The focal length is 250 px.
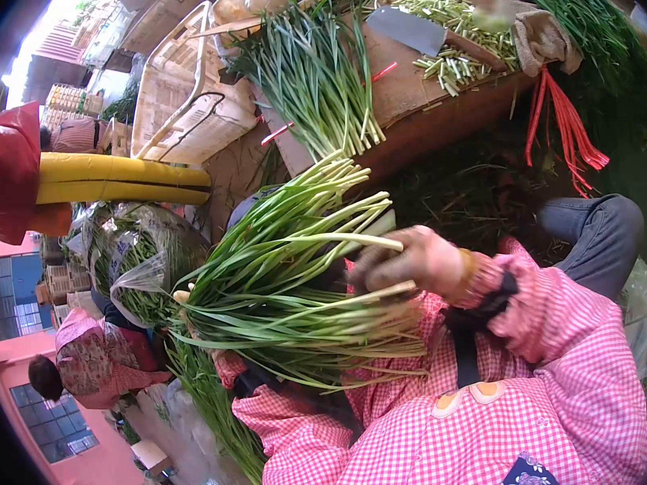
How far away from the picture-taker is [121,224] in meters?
0.573

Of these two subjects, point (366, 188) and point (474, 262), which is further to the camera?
point (366, 188)

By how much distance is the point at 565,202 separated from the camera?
301mm

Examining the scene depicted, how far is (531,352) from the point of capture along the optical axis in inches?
7.34

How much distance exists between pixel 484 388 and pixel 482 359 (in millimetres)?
78

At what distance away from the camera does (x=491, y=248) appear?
20.21 inches

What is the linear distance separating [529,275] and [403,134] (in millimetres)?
361

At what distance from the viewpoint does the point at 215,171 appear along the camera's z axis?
983 millimetres

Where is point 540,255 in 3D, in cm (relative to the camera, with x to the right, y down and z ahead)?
(64.2, 3.9, 52.8)

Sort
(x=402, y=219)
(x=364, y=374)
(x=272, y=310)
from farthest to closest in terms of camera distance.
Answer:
(x=402, y=219) > (x=364, y=374) > (x=272, y=310)

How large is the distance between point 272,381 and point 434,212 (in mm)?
506

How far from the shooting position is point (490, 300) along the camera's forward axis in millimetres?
209

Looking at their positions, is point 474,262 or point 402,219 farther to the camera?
point 402,219

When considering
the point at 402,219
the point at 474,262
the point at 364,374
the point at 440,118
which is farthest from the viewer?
the point at 402,219

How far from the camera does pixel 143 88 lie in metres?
0.736

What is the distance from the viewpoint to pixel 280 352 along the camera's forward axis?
302 millimetres

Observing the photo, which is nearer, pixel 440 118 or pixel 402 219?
pixel 440 118

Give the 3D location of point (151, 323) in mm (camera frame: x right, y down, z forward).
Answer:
(-484, 221, 543)

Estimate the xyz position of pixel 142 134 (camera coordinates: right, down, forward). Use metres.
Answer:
(-0.757, -0.437, 0.752)

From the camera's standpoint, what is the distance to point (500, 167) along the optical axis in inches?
20.06

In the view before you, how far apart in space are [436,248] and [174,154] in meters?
1.015

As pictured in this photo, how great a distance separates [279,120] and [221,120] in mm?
383

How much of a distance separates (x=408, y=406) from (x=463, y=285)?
142 mm
